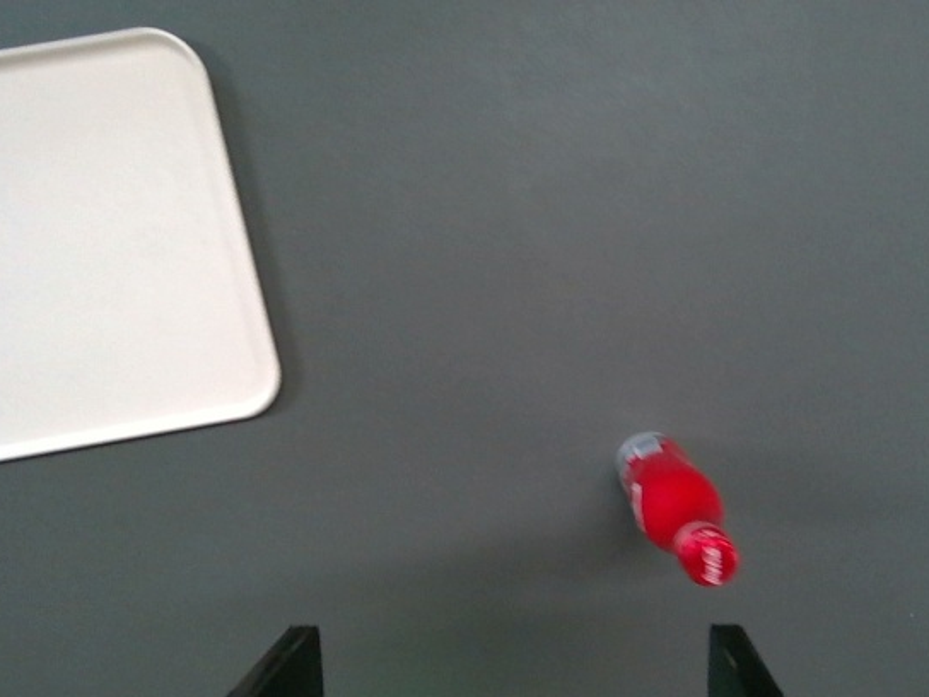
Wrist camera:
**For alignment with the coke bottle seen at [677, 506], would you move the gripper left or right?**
Right.

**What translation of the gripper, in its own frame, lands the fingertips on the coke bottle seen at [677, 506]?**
8.1 cm to the right, then 2.9 cm down, then 21.8 cm forward.

